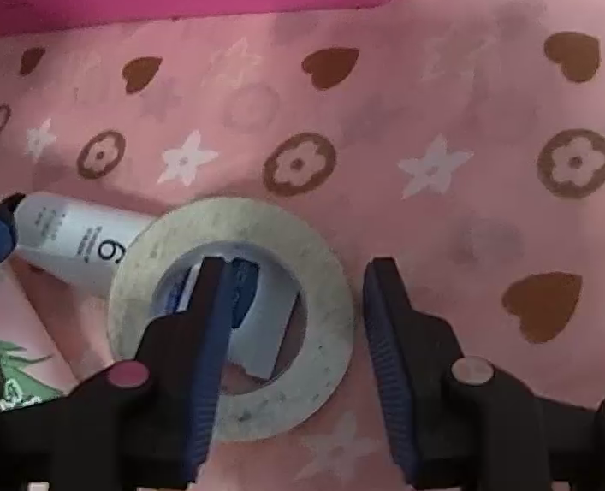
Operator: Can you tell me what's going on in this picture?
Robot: Two dark gripper fingers reach over a pale roll of tape that lies on a pink patterned cloth, with a white container and other items nearby.
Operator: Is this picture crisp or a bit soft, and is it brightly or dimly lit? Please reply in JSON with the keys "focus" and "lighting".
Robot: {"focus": "a bit soft", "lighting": "dim"}
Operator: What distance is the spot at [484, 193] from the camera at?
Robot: about 129mm
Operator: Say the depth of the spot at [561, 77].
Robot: about 133mm
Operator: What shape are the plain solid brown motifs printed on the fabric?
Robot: They are heart-shaped.
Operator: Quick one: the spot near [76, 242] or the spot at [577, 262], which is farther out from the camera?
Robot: the spot near [76, 242]
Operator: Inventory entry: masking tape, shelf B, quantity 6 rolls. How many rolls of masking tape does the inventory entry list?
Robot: The entry lists 6 rolls of masking tape.
